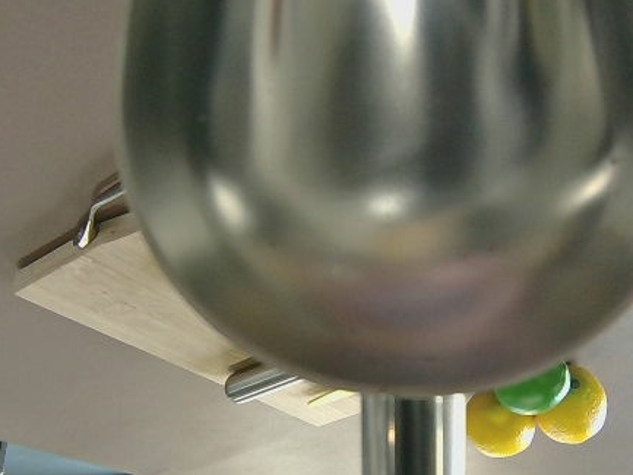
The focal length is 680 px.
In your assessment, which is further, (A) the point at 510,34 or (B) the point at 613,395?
(B) the point at 613,395

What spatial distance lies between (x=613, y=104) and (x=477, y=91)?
0.027 m

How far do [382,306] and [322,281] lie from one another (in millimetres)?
11

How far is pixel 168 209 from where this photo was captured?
0.125m

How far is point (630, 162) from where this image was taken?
12.7 centimetres

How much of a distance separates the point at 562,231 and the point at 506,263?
0.042 ft

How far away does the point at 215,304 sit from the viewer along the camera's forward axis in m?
0.122

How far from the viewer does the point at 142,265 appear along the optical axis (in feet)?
1.321

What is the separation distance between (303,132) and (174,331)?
0.371m

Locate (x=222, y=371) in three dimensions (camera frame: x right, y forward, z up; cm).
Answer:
(-7.3, 52.7, -10.5)

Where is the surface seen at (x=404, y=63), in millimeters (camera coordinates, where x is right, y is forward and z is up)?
(16, 124, 32)

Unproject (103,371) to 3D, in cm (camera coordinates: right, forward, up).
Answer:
(-17.2, 54.8, -10.9)

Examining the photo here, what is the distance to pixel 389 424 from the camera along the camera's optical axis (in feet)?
0.342

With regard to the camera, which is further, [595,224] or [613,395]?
[613,395]

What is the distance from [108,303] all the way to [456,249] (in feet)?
1.166

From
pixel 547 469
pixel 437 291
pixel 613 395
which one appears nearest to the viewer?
pixel 437 291

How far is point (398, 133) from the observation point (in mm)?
121

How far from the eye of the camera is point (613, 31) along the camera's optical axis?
131mm

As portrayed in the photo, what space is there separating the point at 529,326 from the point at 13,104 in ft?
0.923

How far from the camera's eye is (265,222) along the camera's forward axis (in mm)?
121

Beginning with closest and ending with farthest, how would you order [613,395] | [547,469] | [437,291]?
1. [437,291]
2. [613,395]
3. [547,469]

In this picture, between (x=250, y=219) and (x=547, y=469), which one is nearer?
(x=250, y=219)

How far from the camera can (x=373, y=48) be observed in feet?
0.408
